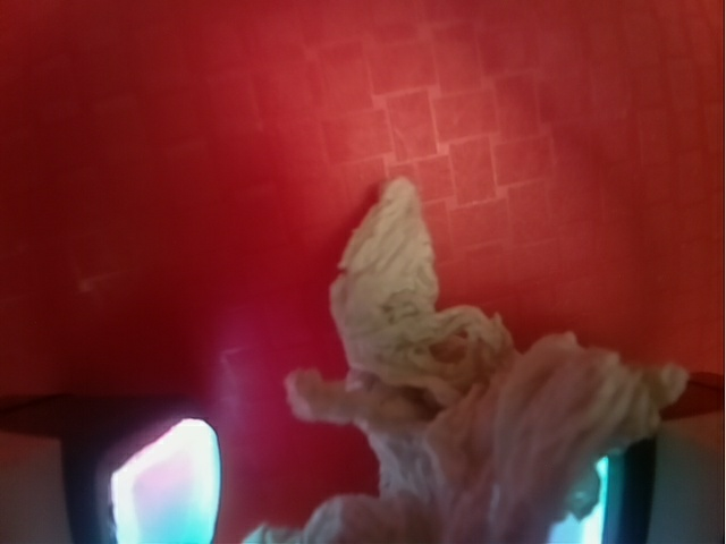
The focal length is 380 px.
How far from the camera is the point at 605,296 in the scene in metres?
0.070

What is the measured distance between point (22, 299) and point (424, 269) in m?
0.071

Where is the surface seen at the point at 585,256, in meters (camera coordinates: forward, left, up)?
(0.068, -0.045, 0.004)

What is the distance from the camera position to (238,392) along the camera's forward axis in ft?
0.226

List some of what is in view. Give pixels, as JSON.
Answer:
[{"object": "paper", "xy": [454, 375]}]

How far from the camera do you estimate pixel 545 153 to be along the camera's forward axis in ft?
0.205

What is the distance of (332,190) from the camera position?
62 millimetres

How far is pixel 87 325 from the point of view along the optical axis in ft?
0.211

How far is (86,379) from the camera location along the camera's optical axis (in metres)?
0.067

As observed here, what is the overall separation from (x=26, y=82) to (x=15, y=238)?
0.086 feet

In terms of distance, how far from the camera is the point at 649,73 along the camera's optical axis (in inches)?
2.39

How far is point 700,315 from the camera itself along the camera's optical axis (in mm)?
73

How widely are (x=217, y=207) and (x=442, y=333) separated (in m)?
0.043

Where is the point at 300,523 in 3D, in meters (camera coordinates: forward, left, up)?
(0.076, 0.009, -0.051)

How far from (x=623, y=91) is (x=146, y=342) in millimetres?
96
